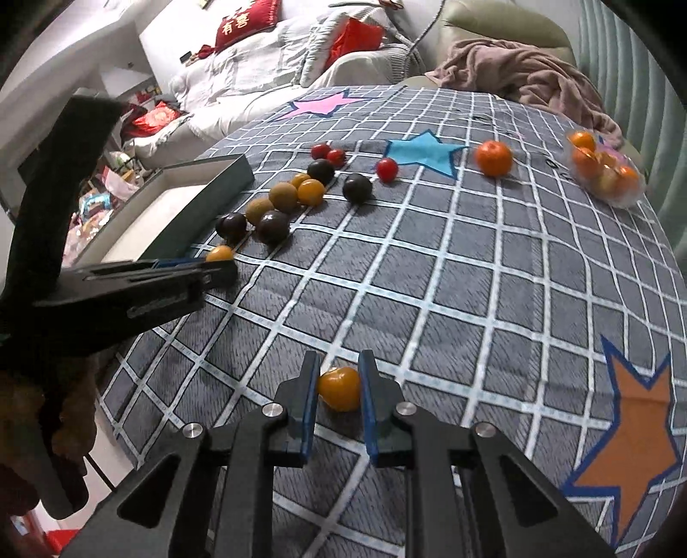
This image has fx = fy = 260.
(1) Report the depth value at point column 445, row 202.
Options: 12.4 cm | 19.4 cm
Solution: 19.4 cm
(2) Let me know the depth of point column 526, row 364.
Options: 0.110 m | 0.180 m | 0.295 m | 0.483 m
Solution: 0.110 m
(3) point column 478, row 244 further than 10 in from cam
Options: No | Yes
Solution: No
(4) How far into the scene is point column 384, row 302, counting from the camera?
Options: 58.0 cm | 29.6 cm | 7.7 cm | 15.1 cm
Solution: 15.1 cm
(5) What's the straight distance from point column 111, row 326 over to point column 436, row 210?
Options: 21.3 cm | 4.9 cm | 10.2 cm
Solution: 21.3 cm
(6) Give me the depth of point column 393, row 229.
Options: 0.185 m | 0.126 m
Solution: 0.185 m
